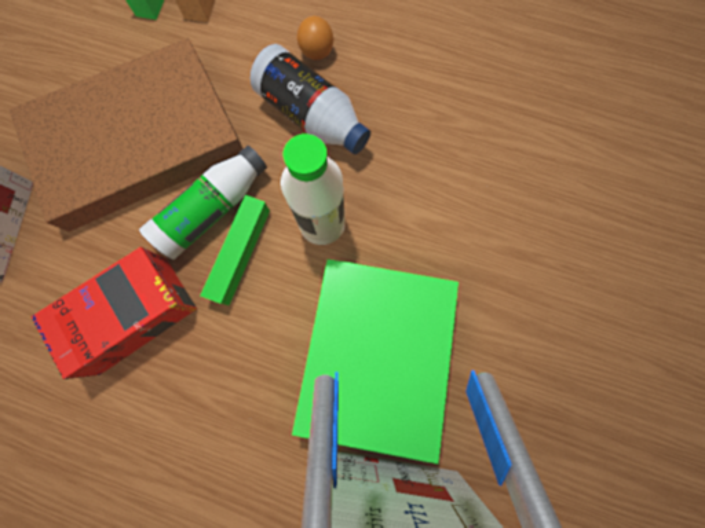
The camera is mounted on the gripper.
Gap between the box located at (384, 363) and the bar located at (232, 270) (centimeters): 8.3
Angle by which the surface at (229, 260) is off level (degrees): 1
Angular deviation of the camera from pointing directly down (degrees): 13
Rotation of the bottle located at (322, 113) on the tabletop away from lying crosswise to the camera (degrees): 41
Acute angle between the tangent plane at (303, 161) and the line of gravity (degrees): 90
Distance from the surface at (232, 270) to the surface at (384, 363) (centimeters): 17.1
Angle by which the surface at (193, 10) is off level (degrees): 90
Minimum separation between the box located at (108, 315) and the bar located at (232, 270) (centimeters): 1.5
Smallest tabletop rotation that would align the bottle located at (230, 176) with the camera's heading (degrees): 44
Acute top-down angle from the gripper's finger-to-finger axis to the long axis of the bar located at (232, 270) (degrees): 70
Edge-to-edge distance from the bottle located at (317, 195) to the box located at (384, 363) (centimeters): 2.5
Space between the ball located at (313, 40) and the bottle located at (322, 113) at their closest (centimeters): 2.1
